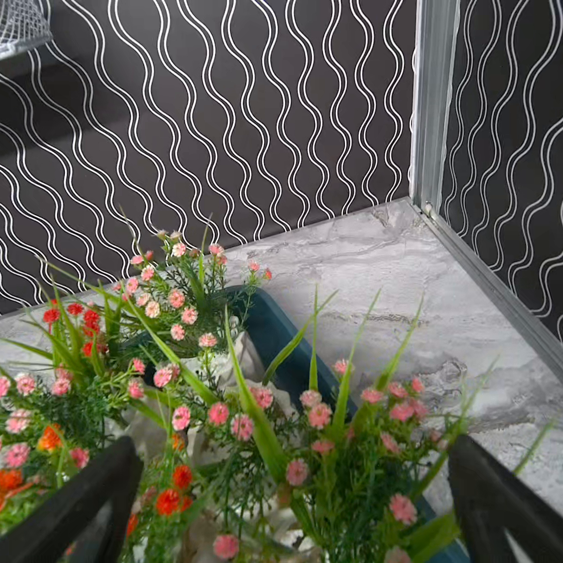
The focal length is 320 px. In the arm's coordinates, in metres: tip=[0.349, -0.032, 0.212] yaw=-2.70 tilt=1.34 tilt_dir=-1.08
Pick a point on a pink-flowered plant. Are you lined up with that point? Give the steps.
Pink-flowered plant: pixel (347, 439)
Where the gripper would land if it went straight down: (329, 526)
Offset right in the image ≈ 0.012 m
Offset up in the image ≈ 0.026 m
Image right, in the arm's axes = (cos(yaw), sin(yaw)) = (cos(-2.70), sin(-2.70)) = (-0.904, -0.427)
Image up, in the arm's axes = (-sin(yaw), cos(yaw)) = (0.427, -0.904)
Move = offset right × image right + offset up × image up = 0.012 × (-0.904, -0.427) + 0.026 × (0.427, -0.904) = (0.000, -0.029) m
New position = tip + move = (0.349, -0.032) + (0.000, -0.029) = (0.349, -0.061) m
Distance to move = √(0.000² + (-0.029)²) = 0.029 m
Lined up (within 0.02 m)? 0.029 ≥ 0.02, so no
